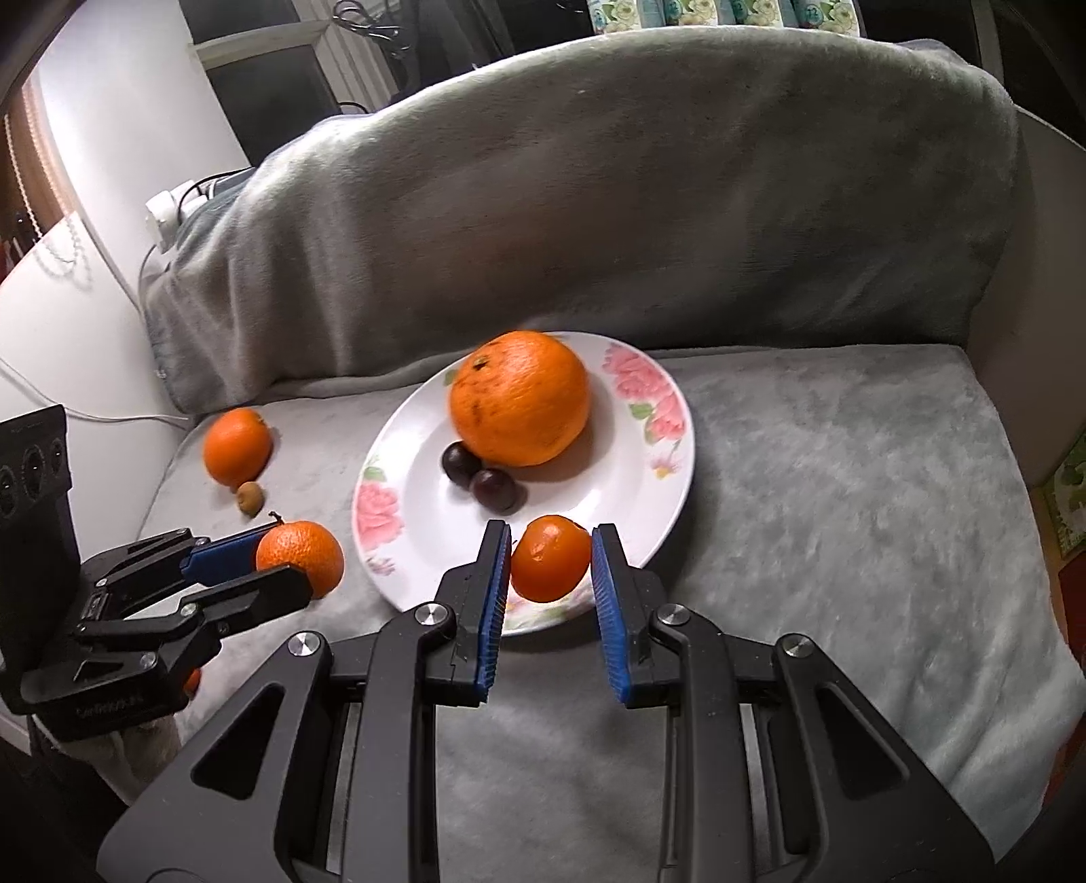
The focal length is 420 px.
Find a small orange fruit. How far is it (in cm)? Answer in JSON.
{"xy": [550, 557], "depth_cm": 11.6}
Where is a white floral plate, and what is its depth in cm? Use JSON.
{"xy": [408, 537], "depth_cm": 20.2}
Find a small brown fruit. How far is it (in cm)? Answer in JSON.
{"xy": [250, 498], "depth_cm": 27.3}
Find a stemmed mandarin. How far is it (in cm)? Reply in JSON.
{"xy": [303, 554], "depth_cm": 13.1}
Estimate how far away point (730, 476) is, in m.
0.19
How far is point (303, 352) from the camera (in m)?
0.34
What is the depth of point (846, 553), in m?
0.14
